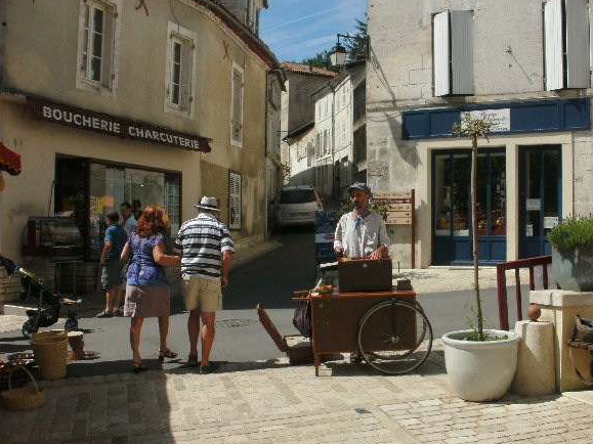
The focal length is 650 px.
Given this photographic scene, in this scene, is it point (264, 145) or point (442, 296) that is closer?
point (442, 296)

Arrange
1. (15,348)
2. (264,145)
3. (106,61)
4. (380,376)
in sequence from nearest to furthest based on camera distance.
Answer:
(380,376)
(15,348)
(106,61)
(264,145)

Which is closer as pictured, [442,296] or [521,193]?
[442,296]

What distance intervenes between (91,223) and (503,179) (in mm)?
8769

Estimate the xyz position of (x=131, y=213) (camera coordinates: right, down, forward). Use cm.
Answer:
(-287, -15, 1121)

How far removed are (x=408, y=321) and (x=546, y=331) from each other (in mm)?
1340

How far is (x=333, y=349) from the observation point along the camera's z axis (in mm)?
6197

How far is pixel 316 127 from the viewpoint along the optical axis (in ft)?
145

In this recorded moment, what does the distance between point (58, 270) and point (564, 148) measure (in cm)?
1046

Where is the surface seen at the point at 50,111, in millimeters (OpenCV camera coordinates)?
(-4099, -1853, 10736)

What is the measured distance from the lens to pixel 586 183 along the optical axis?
44.7 feet

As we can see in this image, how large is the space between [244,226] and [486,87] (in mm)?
8754

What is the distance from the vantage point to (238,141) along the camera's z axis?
19.0 meters

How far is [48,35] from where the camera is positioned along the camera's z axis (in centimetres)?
1118

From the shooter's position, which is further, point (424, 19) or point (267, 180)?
point (267, 180)

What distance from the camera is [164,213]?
675 cm

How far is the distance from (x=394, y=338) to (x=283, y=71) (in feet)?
67.2

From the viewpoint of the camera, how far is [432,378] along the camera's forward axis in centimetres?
612

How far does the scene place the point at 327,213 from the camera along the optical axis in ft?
42.8

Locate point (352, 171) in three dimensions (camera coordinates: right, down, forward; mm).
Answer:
(2895, -2606, 33160)

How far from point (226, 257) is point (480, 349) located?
2655mm

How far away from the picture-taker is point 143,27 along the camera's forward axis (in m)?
13.7

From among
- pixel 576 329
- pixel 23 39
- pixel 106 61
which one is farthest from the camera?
pixel 106 61
